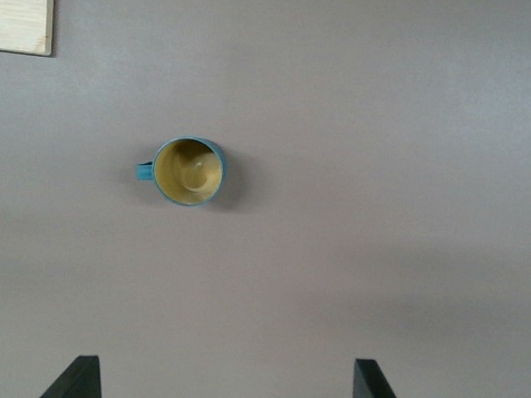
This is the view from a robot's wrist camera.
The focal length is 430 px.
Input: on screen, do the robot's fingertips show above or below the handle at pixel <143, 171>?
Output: Below.
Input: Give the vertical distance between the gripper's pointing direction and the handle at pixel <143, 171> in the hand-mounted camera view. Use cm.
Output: up by 6.6
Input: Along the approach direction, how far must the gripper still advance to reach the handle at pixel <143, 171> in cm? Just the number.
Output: 38.4
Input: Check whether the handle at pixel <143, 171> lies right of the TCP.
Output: No.
